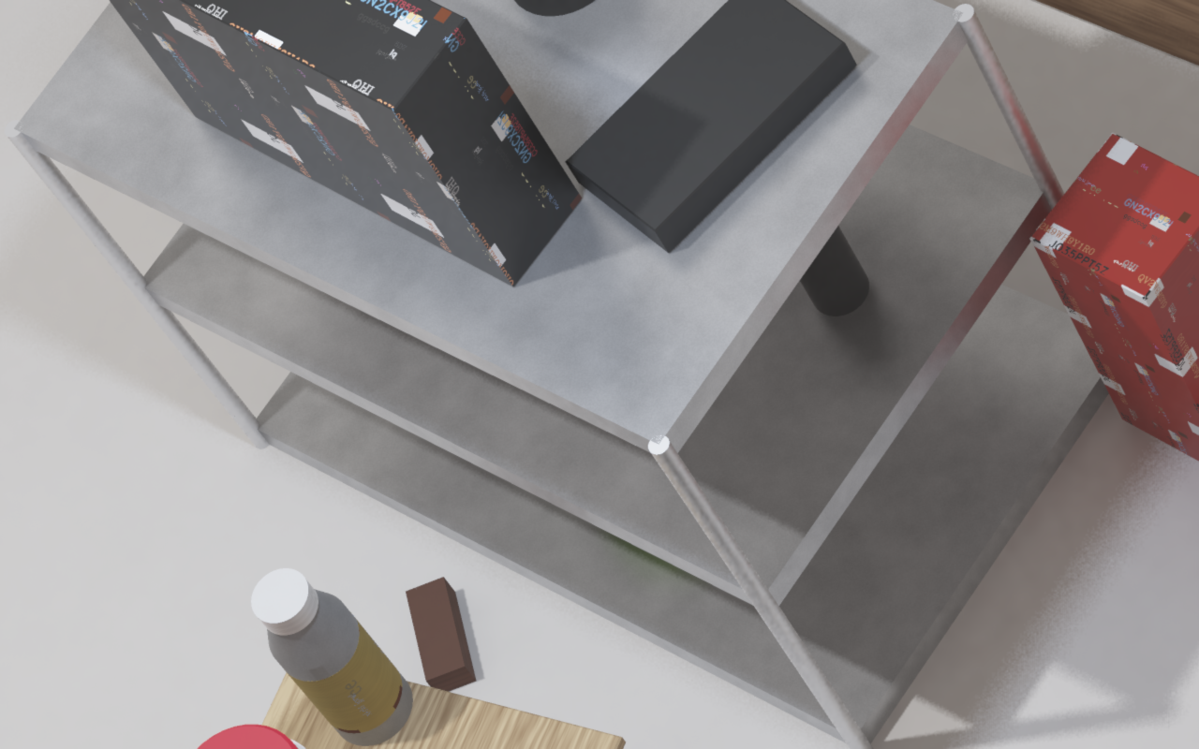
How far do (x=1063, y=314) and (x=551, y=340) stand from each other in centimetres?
39.0

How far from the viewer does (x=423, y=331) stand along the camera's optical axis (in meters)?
2.40

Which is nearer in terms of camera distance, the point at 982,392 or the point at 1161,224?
the point at 1161,224

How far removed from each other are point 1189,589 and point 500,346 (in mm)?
412

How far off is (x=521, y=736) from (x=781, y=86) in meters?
0.37

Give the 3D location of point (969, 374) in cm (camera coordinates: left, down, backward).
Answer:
(-19.5, 0.0, -265.6)

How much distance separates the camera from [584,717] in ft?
8.70

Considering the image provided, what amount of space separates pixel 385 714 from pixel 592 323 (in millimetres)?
270

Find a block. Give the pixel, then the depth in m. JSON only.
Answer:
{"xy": [440, 635], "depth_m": 2.685}

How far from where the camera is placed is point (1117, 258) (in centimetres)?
245.8

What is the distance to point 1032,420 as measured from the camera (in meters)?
2.63

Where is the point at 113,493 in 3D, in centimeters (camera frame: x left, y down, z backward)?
(27.2, 6.7, -282.9)

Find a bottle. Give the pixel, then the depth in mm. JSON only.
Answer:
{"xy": [332, 658], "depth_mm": 2471}

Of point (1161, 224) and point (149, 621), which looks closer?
point (1161, 224)

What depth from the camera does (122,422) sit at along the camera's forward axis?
9.358 feet

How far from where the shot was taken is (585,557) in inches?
105.48

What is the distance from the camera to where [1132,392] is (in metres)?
2.58

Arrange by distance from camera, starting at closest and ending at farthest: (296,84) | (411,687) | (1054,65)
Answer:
(296,84)
(411,687)
(1054,65)

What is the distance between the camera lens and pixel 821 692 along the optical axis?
8.256 feet
